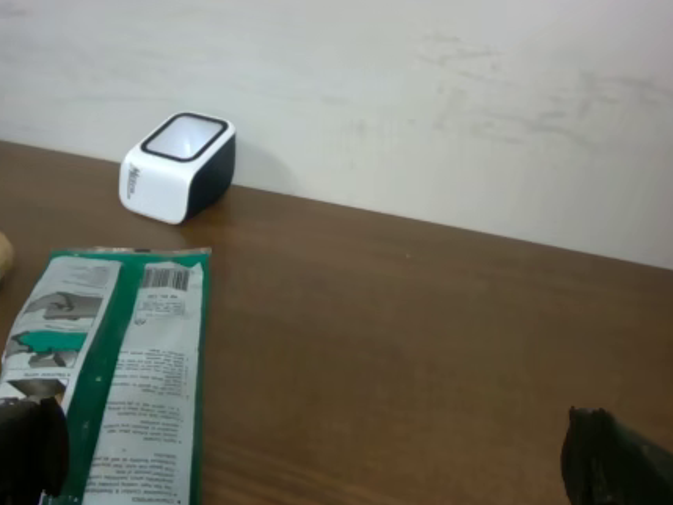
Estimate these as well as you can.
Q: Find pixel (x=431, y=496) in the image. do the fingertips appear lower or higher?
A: Higher.
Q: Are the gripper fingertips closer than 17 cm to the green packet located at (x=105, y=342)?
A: Nope.
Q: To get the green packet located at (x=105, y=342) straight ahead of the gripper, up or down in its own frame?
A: Down.
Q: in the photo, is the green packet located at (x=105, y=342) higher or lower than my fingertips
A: Higher.
